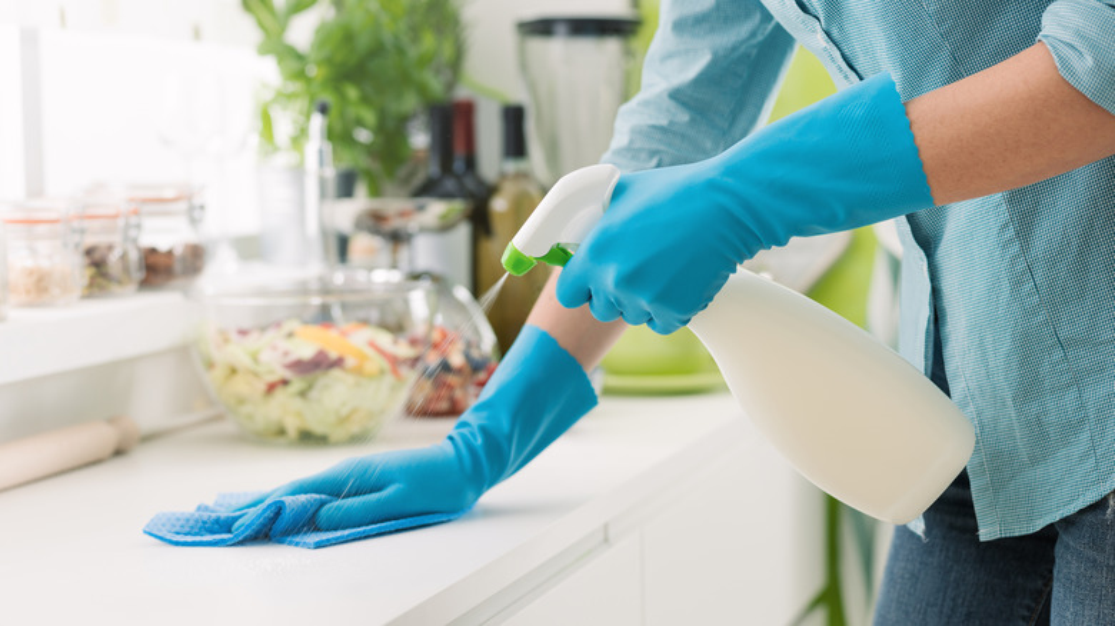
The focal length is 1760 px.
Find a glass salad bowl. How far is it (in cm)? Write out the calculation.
Pixel: (318, 353)
Endpoints: (203, 368), (429, 336)
Size in the image = √((429 - 203)² + (368 - 336)²) = 228 px
True size ≈ 18.6 cm
Depth = focal length · true size / size in the image = 1760 · 18.6 / 228 = 143.6 cm
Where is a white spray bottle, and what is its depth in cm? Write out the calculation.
Pixel: (795, 375)
Endpoints: (546, 199), (949, 482)
Size in the image = √((949 - 546)² + (482 - 199)²) = 492 px
True size ≈ 31.1 cm
Depth = focal length · true size / size in the image = 1760 · 31.1 / 492 = 111.3 cm
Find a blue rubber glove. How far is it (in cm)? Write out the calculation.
Pixel: (449, 463)
Endpoints: (157, 536), (586, 382)
Size in the image = √((586 - 157)² + (536 - 382)²) = 456 px
True size ≈ 32.0 cm
Depth = focal length · true size / size in the image = 1760 · 32.0 / 456 = 123.5 cm
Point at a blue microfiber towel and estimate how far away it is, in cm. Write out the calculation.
Pixel: (269, 522)
Endpoints: (143, 530), (466, 510)
Size in the image = √((466 - 143)² + (530 - 510)²) = 324 px
True size ≈ 21.7 cm
Depth = focal length · true size / size in the image = 1760 · 21.7 / 324 = 117.9 cm
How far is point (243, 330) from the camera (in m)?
1.441
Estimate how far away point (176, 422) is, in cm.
157.4
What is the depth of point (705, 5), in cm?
126.2
